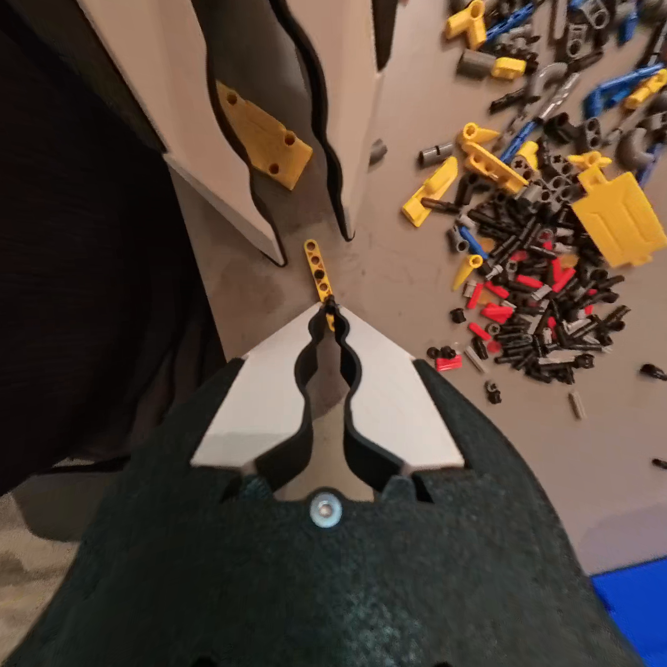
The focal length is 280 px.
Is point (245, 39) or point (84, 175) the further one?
point (84, 175)

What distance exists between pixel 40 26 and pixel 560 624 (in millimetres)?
153

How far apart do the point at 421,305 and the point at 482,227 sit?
5.5cm

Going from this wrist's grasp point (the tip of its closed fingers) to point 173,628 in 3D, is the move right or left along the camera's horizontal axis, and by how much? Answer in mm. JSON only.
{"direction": "left", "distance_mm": 22}

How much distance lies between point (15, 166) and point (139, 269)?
89 mm

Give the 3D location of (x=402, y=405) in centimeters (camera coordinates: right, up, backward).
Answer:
(2.0, -2.0, -7.9)

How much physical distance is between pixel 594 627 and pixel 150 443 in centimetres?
8.9

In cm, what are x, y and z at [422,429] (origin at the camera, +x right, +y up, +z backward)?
(2.3, -2.5, -7.2)

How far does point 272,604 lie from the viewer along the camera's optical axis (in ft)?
0.135

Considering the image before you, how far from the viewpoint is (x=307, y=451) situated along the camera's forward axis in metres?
0.075

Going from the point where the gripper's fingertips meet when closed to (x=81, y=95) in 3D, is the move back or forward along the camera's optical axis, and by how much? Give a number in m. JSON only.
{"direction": "forward", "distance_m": 0.028}

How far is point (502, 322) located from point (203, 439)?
18.0 centimetres

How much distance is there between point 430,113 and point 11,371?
0.279m

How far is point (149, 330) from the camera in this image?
0.260 m

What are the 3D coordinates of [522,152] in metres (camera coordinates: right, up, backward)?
(0.101, 0.096, -0.149)

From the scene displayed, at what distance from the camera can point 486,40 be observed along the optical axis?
0.450ft

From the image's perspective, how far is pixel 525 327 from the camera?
179 mm

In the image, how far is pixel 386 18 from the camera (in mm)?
82

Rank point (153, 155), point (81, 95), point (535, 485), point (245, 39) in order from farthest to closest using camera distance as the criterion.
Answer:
point (153, 155) → point (81, 95) → point (245, 39) → point (535, 485)

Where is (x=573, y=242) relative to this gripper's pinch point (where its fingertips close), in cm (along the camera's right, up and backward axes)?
(14.0, 3.8, -1.0)

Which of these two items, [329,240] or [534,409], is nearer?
[329,240]

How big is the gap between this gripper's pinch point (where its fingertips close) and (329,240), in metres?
0.042

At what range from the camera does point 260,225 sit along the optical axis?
11.6cm

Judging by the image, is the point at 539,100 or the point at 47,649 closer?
the point at 47,649

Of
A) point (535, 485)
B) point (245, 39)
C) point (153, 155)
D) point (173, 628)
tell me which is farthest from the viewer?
point (153, 155)

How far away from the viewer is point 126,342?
0.785 feet

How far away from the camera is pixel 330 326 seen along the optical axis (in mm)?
170
